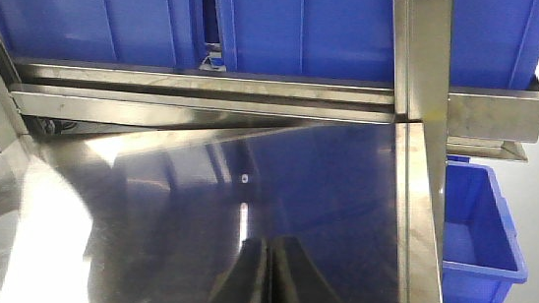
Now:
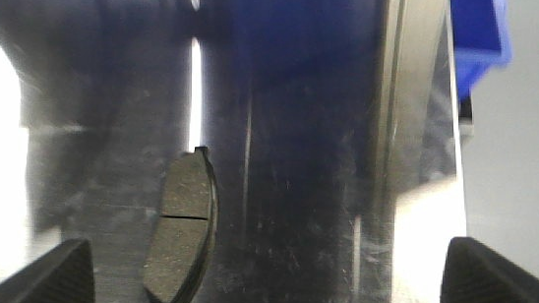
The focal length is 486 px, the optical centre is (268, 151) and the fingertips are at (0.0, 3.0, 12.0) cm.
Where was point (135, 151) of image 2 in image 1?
[189, 273]
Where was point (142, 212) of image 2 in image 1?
out of view
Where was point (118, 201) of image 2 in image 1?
out of view
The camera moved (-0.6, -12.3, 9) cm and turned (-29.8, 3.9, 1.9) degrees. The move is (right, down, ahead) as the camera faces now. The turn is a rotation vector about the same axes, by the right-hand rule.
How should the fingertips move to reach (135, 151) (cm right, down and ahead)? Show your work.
In image 1: (189, 273)
Lens distortion: small
Corrected for the turn = (189, 273) rotated by (29.8, -3.9, -1.9) degrees = (153, 17)
Parallax in y = 17 - 151 = -134 px
Pixels from centre = 17 - 151 = -134 px
Depth = (focal length * move down - pixels from centre * move ahead) / parallax = (486 * (-12.3) - (-134) * 9) / (-134) = (-5977.8 - (-1206)) / (-134) = -4771.8 / (-134) = 35.6 cm
Right of the camera = (x - centre x) * depth / focal length = (135 - 268) * 35.6 / 486 = -9.7 cm
Down from the camera = (y - centre y) * depth / focal length = (151 - 151) * 35.6 / 486 = 0.0 cm
Offset = (right, down, depth) - fingertips = (-9.7, 0.0, 35.6) - (0.0, 3.0, 12.0) = (-9.7, -3.0, 23.6) cm
Between the fingers? no
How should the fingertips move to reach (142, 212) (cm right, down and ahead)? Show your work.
In image 1: out of view, so can't triangulate
Estimated depth ~ 33.0 cm
Right of the camera = (x - centre x) * depth / focal length = (142 - 268) * 33.0 / 486 = -8.6 cm
Down from the camera = (y - centre y) * depth / focal length = (212 - 151) * 33.0 / 486 = 4.1 cm
Offset = (right, down, depth) - fingertips = (-8.6, 4.1, 33.0) - (0.0, 3.0, 12.0) = (-8.6, 1.1, 21.0) cm
Between the fingers? no
